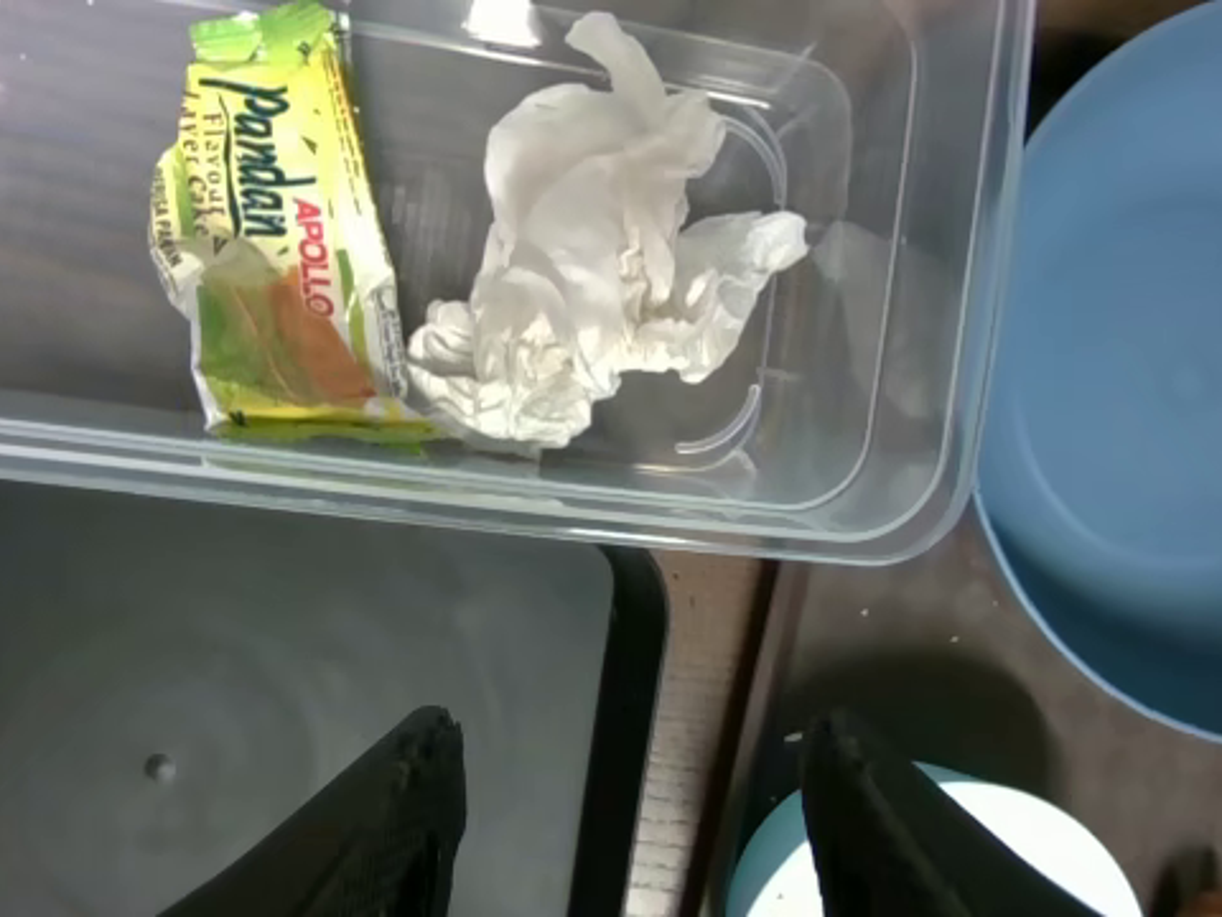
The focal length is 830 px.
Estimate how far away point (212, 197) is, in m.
0.213
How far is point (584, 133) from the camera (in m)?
0.217
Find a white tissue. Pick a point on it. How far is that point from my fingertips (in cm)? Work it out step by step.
Where the fingertips would meet: pixel (622, 753), depth ≈ 9.5 cm
White tissue: pixel (614, 294), depth ≈ 20.2 cm
Ahead = object depth - fingertip depth = 20.2 - 9.5 = 10.7 cm
Right of the fingertips ≈ -0.3 cm
Down from the fingertips ≈ -7.4 cm
Distance = sqrt(ahead^2 + right^2 + down^2) = sqrt(10.7^2 + (-0.3)^2 + (-7.4)^2) = 13.0 cm
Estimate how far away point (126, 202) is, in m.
0.235
